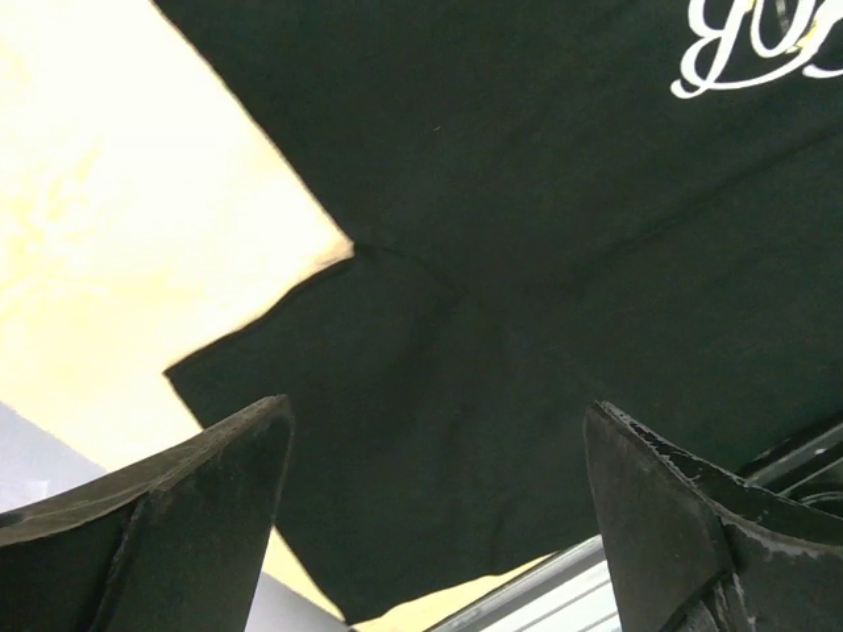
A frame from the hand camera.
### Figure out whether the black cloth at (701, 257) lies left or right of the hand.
Right.

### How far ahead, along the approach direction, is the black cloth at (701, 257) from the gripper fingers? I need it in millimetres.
About 100 millimetres.

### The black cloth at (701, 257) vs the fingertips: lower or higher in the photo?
Higher.

